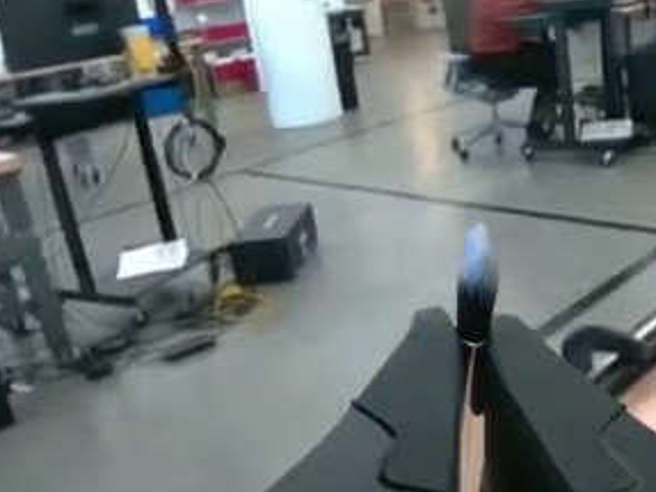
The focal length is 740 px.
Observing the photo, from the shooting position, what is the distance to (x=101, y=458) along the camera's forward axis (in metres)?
2.28

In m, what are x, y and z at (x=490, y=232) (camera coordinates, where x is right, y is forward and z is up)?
(0.767, 3.429, 0.066)

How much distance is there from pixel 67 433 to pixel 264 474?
30.58 inches

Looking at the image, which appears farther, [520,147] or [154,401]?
[520,147]

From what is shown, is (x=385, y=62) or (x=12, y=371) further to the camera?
(x=385, y=62)

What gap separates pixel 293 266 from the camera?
337.0cm

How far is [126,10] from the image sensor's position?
9.878ft

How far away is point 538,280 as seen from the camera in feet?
9.37

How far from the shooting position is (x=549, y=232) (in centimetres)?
328.8

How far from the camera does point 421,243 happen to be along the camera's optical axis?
11.368ft

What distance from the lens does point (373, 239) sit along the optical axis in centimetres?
361.8

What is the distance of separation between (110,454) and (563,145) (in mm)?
3088

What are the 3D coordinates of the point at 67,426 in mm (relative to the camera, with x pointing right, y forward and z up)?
(-835, 2501, -582)

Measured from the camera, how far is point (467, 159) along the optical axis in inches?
182.36

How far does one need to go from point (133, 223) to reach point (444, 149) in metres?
2.06

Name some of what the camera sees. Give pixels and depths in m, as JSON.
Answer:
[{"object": "thin paintbrush", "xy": [472, 291], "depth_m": 0.102}]

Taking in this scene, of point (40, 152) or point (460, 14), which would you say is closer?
point (40, 152)

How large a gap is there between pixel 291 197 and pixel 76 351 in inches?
74.41
